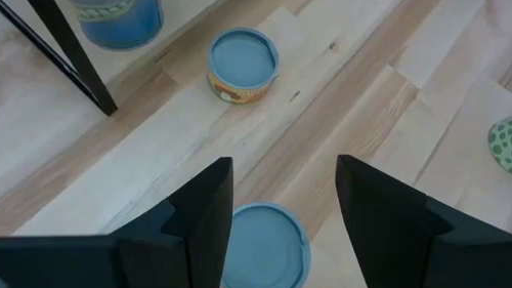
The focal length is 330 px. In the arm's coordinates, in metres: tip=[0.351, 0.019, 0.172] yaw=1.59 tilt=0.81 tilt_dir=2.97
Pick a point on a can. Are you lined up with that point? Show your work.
Can: at (266, 248)
Spot straight below the gripper: (224, 229)
Gap right in the picture ~ 0.024 m
Gap up in the picture ~ -0.016 m
Picture right, in the arm's axes = (cos(yaw), sin(yaw)) = (cos(1.59), sin(1.59)) = (-0.019, 1.000)
Picture up, in the arm's axes = (-sin(yaw), cos(yaw)) = (-1.000, -0.019)
Move = gap right * picture right + gap up * picture up = 0.024 * (-0.019, 1.000) + (-0.016) * (-1.000, -0.019) = (0.016, 0.024) m
Goal = tip + move = (0.351, 0.019) + (0.016, 0.024) = (0.367, 0.043) m
Distance to move = sqrt(0.016**2 + 0.024**2) = 0.029 m
Lined up (within 0.02 m)? 0.029 >= 0.02, so no
